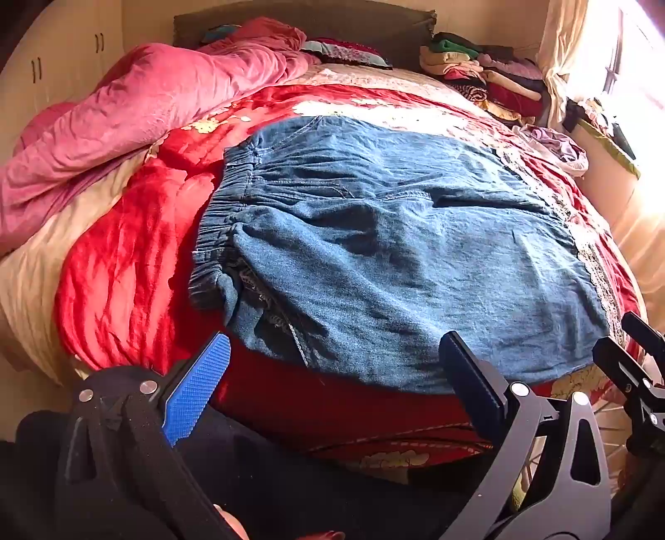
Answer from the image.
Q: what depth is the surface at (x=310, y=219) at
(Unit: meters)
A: 0.211
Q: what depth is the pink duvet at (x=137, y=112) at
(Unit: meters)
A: 0.274
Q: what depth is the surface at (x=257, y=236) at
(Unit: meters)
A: 0.179
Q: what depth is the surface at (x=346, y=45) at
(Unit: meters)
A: 1.196
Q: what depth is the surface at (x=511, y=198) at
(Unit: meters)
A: 0.249
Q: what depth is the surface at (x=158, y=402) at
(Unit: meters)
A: 0.057
